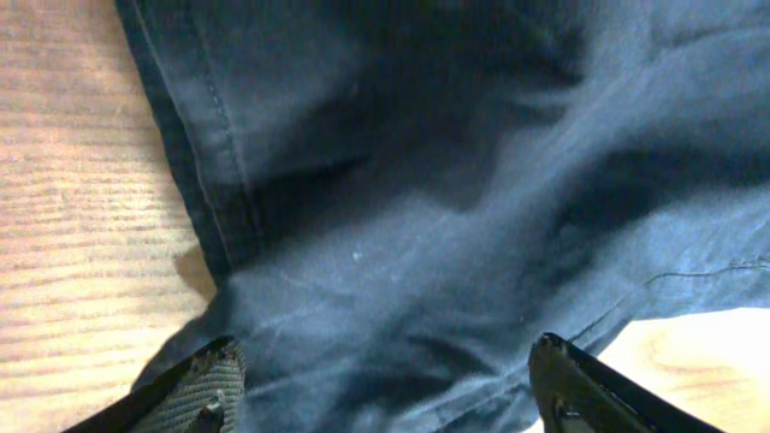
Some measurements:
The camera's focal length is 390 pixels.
- distance left right from fingers to the navy garment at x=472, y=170, in inches?
- Right by 1 inch.
- Need depth of the navy garment from the camera. (in inches)
- 4 inches.
